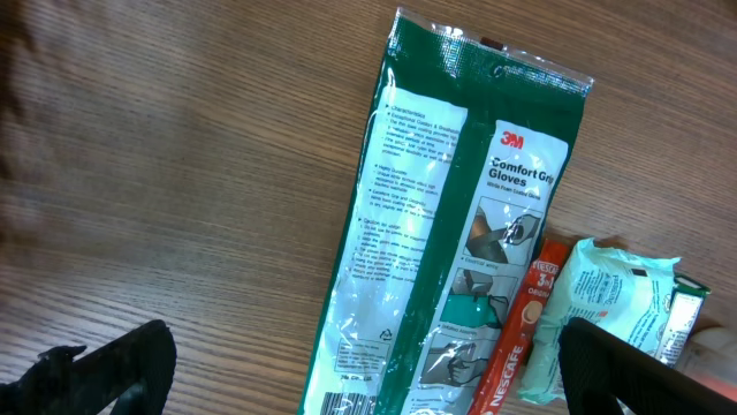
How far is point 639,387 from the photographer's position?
66 mm

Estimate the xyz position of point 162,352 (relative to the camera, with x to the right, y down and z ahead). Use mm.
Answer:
(-48, 33, 86)

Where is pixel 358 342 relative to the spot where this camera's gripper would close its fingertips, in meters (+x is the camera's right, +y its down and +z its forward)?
(-0.006, 0.053, 0.145)

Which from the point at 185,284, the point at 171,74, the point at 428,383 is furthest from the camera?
the point at 428,383

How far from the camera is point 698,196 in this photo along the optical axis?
0.274 m

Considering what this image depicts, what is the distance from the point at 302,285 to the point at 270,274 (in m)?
0.022

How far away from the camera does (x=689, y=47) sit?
0.253m

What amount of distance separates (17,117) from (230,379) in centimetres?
20.0

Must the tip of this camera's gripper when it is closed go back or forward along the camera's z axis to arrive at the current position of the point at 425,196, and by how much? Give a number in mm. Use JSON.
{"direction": "forward", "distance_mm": 133}

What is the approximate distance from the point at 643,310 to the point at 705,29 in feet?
0.641

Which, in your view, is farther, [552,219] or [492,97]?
[552,219]

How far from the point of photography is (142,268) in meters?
0.228

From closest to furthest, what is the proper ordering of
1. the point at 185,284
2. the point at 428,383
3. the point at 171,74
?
the point at 171,74 < the point at 185,284 < the point at 428,383

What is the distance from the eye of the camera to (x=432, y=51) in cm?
21.9

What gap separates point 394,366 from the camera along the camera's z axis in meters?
0.248

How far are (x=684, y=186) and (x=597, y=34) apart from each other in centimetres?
13.1

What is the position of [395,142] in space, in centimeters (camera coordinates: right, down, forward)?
(1.5, -3.9, 22.1)

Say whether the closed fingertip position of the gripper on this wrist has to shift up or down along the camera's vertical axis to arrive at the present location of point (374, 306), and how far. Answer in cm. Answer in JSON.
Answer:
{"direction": "down", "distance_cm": 2.8}

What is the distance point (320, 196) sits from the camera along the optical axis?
0.774 feet

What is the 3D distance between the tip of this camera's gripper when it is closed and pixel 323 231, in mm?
149

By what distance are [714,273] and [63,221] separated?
0.457 meters

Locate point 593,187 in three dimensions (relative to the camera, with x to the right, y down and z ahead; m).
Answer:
(0.157, -0.015, 0.261)

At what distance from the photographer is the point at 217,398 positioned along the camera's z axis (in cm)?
25.0

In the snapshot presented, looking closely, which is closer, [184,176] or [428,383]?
[184,176]

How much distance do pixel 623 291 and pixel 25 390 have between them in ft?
0.923

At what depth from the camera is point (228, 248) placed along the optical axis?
0.765 feet
